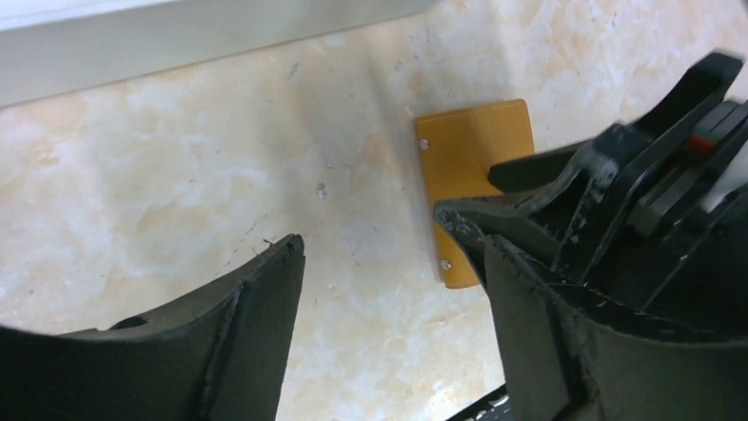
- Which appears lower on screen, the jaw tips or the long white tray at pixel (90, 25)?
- In the image, the jaw tips appear lower than the long white tray at pixel (90, 25).
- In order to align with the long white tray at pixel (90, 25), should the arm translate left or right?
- Left, as far as I can tell.
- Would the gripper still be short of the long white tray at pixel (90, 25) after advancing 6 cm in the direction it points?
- no
